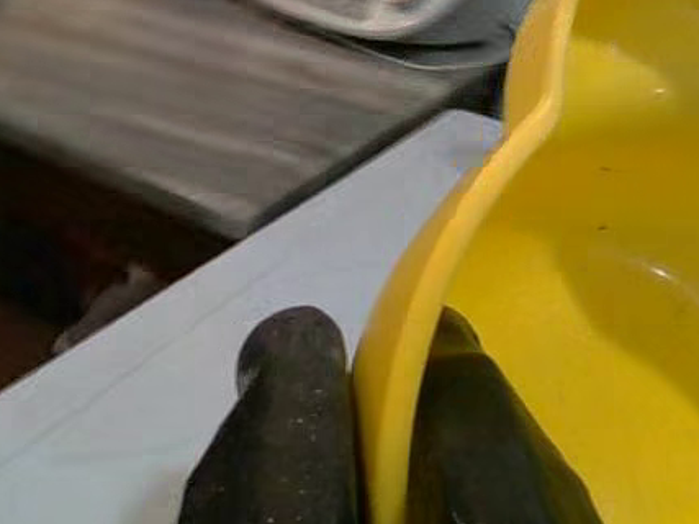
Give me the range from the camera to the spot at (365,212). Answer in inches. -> 15.9 in
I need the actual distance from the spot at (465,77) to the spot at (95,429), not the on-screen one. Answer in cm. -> 58.4 cm
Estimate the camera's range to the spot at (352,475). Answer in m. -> 0.061 m
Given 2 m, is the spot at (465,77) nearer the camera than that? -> yes
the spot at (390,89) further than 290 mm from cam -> yes
